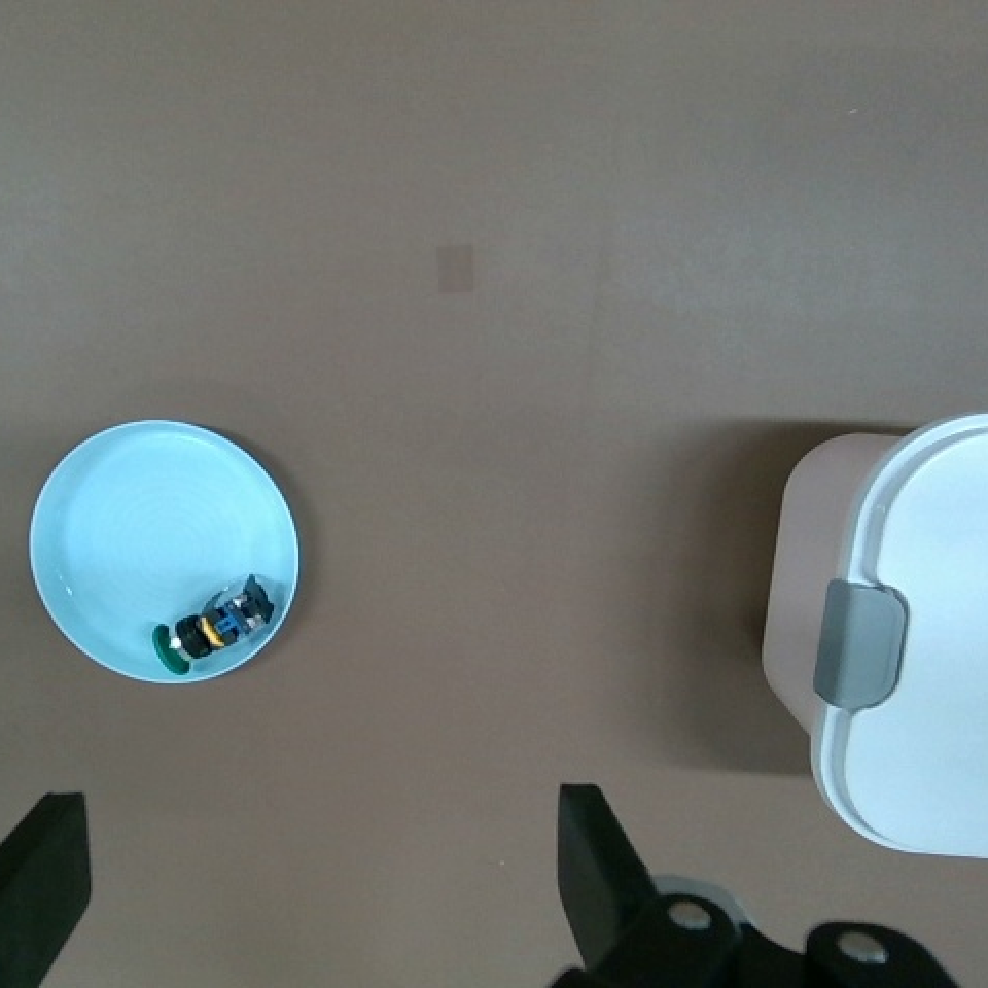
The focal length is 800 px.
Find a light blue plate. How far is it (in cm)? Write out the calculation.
Position in the image: (138, 536)
Edge pixels: (29, 552), (299, 552)
Span in pixels = 299 - 29 = 270 px
Physical span: about 18.7 cm
Distance from the camera = focal length * physical span / span in pixels = 800 * 18.7 / 270 = 55.4 cm
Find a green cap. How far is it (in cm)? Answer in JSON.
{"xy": [213, 628], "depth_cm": 52.5}
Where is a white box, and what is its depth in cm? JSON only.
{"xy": [949, 620], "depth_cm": 38.7}
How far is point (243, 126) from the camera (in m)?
0.51
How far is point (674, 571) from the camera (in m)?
0.55
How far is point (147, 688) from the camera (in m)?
0.58
